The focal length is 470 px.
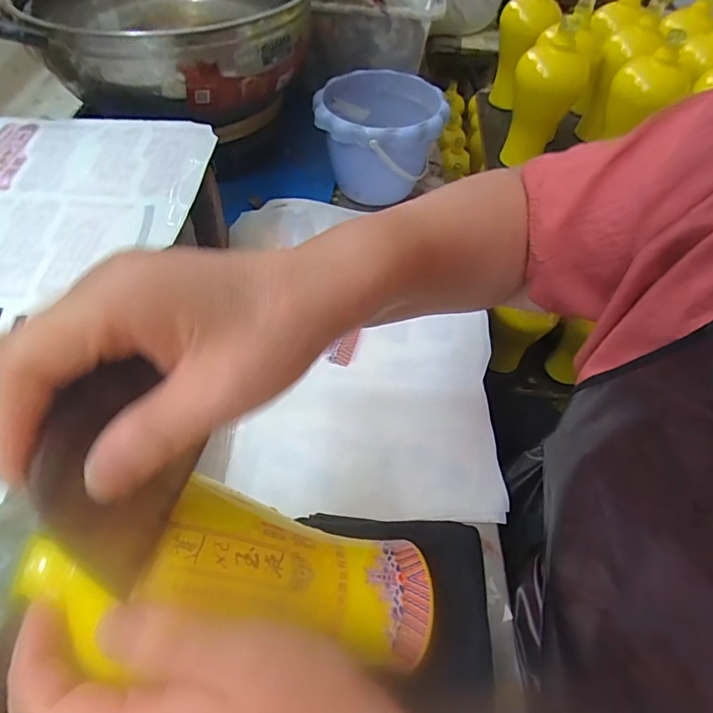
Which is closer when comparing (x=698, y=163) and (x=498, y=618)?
(x=698, y=163)

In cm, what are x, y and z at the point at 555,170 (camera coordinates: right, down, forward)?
(11.9, -11.1, 28.8)

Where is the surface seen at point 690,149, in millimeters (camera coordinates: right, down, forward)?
(148, -91, 214)

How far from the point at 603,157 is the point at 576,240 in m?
0.04

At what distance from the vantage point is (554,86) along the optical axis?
0.73 meters

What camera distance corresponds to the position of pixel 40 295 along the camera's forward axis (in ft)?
1.11

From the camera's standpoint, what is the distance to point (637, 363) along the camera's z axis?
26.1 centimetres

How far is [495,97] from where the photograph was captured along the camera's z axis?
102.2cm

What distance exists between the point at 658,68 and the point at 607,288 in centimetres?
62.9

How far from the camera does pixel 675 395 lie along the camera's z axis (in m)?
0.22

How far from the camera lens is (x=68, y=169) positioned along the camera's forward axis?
1.369 ft

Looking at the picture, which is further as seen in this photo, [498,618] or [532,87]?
[532,87]

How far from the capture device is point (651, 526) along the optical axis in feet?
0.72

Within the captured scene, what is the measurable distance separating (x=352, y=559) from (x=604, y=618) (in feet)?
0.40

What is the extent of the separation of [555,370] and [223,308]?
2.584 feet

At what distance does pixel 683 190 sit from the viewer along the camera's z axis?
22.0 cm

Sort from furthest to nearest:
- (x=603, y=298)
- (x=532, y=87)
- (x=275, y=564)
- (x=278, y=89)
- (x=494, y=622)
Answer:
(x=532, y=87), (x=278, y=89), (x=494, y=622), (x=603, y=298), (x=275, y=564)

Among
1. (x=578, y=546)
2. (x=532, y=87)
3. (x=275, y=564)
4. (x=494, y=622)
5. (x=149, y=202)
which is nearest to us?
(x=275, y=564)

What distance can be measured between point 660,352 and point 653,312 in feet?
0.07

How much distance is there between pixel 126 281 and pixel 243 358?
0.04 meters

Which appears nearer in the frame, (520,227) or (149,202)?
(520,227)

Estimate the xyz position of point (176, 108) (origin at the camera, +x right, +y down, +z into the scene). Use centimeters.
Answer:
(-19.1, -26.1, 50.6)

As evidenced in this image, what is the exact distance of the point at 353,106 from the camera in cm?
61.4
